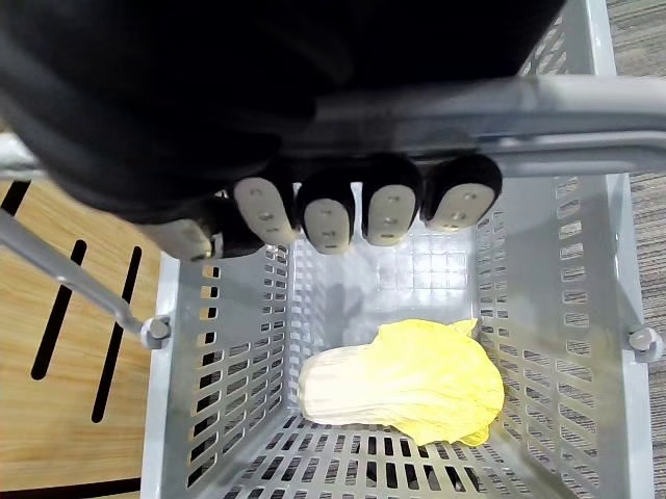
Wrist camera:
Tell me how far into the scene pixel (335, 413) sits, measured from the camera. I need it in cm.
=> Roughly 30.3cm.
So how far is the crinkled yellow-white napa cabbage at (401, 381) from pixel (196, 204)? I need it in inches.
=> Roughly 10.6in.
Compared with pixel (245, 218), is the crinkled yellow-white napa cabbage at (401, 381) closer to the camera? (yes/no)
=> No.
